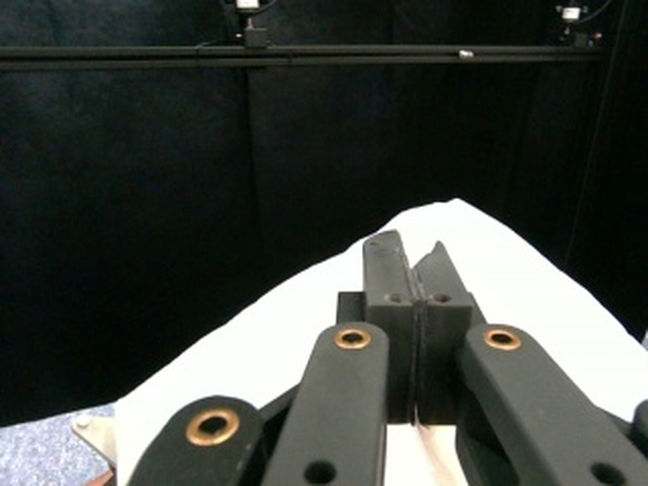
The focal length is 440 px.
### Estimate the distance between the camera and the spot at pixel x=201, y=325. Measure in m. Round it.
1.22 metres

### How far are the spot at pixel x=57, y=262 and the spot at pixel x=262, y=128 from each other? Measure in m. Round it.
0.55 metres

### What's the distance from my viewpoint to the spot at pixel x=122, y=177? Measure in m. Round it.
1.00 metres

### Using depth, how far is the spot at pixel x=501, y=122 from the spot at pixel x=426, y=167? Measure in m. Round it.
0.26 metres

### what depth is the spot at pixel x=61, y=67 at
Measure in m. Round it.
0.84 metres

